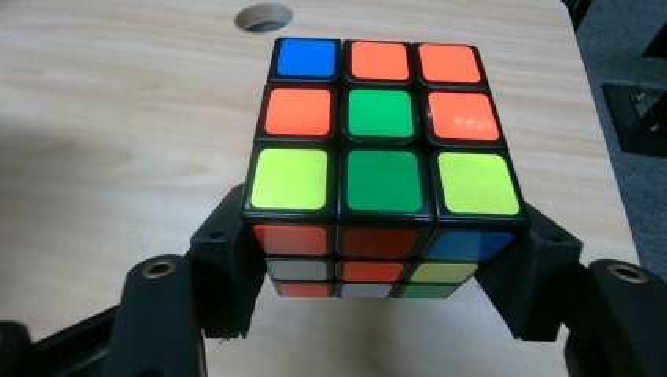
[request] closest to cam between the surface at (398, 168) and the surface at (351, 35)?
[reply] the surface at (398, 168)
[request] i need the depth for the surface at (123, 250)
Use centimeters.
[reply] approx. 17.0 cm
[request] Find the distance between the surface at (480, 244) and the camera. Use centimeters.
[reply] approx. 7.0 cm
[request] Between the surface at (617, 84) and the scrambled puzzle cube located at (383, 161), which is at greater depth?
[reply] the surface at (617, 84)
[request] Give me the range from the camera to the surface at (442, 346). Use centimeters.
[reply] approx. 14.0 cm
